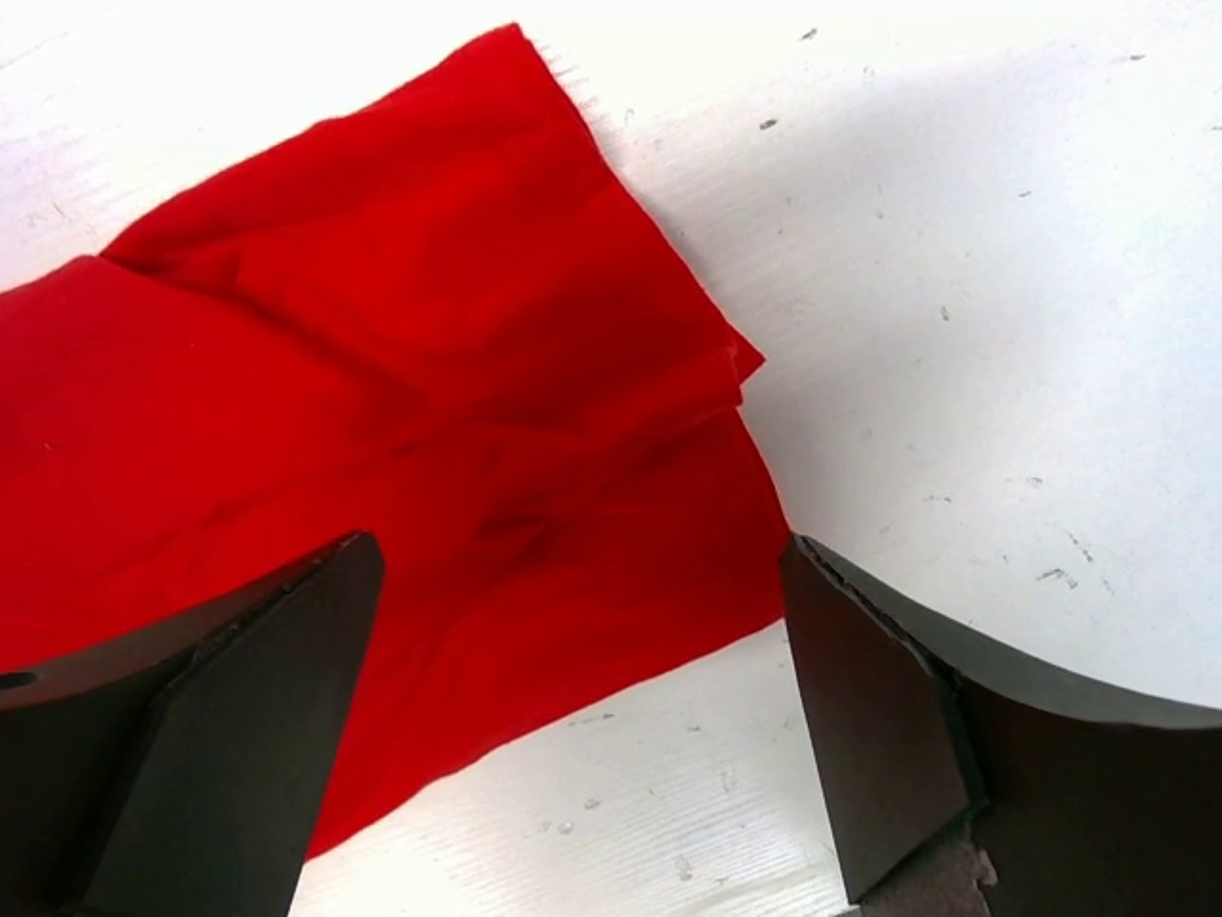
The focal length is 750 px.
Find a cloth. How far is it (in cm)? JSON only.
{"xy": [413, 329], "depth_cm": 20.3}
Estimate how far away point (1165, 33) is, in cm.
18.7
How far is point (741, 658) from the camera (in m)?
0.26
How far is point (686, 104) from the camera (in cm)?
18.7
